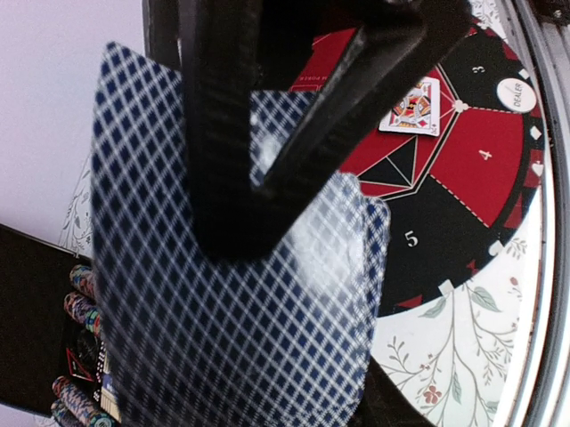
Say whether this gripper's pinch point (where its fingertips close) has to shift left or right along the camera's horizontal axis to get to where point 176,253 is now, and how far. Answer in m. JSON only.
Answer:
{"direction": "left", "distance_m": 0.019}

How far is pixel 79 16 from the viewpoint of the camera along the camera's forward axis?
16.92 inches

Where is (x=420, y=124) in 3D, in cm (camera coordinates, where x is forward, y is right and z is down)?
(28.1, 14.2, -8.8)

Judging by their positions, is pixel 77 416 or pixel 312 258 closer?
pixel 312 258

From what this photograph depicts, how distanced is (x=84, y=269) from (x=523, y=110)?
582 millimetres

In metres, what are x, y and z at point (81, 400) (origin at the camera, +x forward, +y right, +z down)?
(0.303, -0.283, 0.269)

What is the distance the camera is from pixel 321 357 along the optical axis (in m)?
0.061

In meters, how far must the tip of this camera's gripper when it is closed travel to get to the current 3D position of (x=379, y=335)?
0.178

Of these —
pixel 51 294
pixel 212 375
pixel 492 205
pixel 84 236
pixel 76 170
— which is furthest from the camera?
pixel 76 170

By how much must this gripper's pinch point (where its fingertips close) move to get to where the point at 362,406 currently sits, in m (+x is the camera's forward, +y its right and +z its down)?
(-0.026, 0.021, 0.001)

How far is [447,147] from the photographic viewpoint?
265 millimetres

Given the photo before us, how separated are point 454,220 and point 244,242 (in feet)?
0.808

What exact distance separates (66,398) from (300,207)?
486mm

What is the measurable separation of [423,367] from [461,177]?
0.578 feet

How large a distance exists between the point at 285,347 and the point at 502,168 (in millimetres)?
283

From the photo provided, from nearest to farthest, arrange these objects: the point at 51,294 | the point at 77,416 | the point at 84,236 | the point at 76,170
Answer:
the point at 77,416 → the point at 51,294 → the point at 84,236 → the point at 76,170

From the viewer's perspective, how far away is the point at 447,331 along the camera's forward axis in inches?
8.59

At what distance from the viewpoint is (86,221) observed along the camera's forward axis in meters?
0.457

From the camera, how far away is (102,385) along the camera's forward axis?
305 millimetres

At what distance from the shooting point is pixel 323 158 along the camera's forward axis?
6.0cm

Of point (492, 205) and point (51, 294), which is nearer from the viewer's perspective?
point (492, 205)

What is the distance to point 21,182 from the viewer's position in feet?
1.333

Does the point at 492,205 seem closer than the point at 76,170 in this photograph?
Yes

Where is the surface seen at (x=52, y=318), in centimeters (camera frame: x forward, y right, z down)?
(35.0, -35.1, 16.7)

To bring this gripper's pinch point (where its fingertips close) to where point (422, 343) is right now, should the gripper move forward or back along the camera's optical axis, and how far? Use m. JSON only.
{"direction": "forward", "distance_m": 0.130}

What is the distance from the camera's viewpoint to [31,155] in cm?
41.7

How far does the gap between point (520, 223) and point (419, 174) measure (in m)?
0.109
